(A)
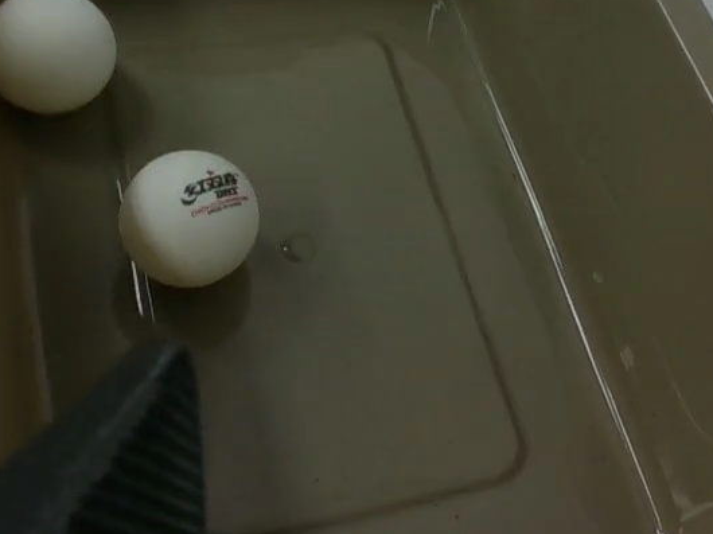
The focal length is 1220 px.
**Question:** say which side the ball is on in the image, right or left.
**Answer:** left

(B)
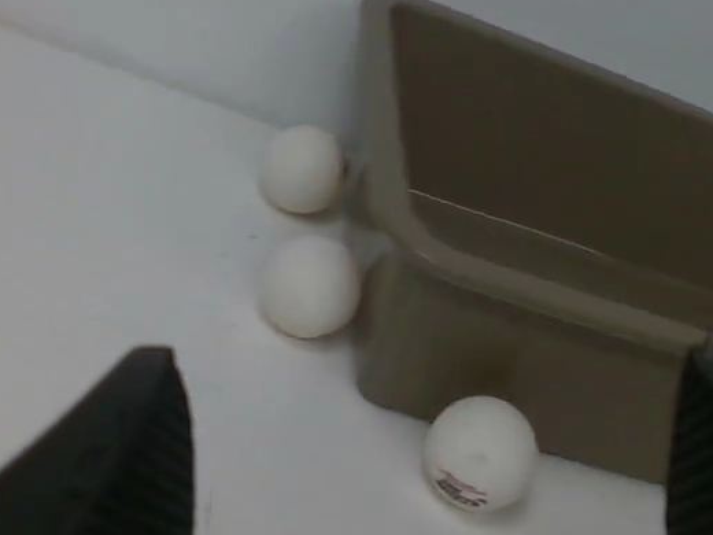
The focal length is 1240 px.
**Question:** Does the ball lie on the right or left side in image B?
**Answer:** right

